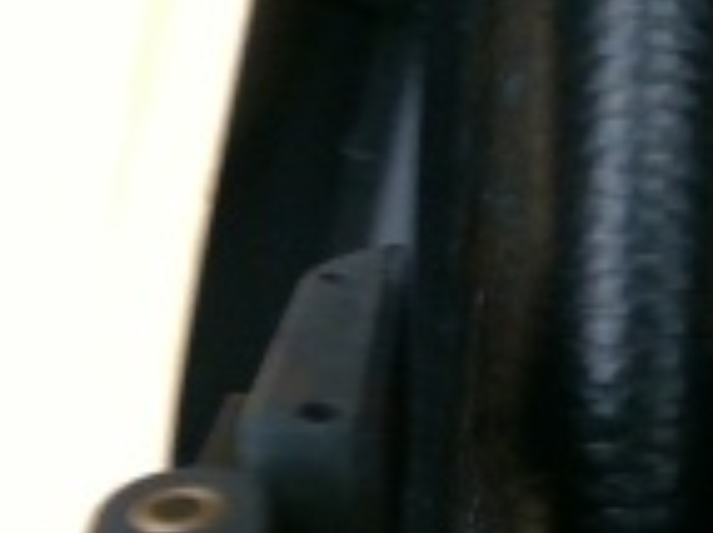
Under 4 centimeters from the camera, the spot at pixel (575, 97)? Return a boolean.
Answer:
false
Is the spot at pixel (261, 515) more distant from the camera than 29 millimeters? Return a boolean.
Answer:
true
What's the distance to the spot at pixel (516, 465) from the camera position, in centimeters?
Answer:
8.6 centimeters
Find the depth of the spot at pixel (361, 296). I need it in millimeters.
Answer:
99 millimeters
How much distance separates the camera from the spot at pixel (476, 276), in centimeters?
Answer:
9.0 centimeters
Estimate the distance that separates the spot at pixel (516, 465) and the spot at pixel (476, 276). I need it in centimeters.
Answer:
1.6 centimeters
